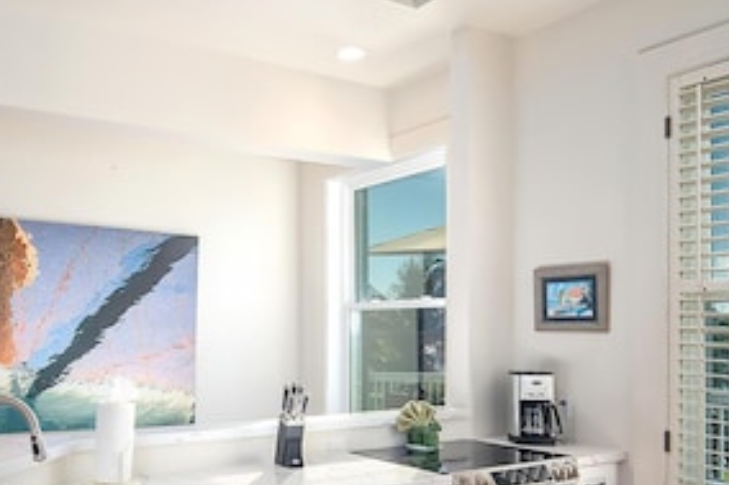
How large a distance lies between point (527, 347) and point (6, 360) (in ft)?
9.15

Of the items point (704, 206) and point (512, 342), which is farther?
point (512, 342)

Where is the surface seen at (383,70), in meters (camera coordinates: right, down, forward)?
(0.07, -0.94, 4.09)

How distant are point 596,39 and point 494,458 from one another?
6.48 ft

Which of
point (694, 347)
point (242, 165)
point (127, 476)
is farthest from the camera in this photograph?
point (242, 165)

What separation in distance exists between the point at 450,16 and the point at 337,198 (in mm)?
1647

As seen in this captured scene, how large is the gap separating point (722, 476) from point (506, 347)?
43.0 inches

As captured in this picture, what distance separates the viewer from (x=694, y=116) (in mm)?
3142

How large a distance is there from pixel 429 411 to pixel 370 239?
187 cm

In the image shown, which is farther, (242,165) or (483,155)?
(242,165)

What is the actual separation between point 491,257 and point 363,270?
1.33 metres

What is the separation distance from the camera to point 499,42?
381 cm

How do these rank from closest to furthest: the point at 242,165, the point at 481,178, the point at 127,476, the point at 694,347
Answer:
1. the point at 127,476
2. the point at 694,347
3. the point at 481,178
4. the point at 242,165

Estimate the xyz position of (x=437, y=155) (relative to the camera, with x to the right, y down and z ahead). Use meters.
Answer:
(0.39, -0.48, 4.23)

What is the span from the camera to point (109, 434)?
2.12 m

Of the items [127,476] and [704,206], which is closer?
[127,476]

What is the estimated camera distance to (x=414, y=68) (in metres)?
4.09

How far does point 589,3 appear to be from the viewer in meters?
3.51

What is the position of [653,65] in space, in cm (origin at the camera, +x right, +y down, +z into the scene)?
(118, -72, 329)

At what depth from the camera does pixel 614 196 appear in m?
3.36

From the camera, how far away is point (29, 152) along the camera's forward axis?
376cm

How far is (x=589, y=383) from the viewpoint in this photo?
3.36m

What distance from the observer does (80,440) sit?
230 cm
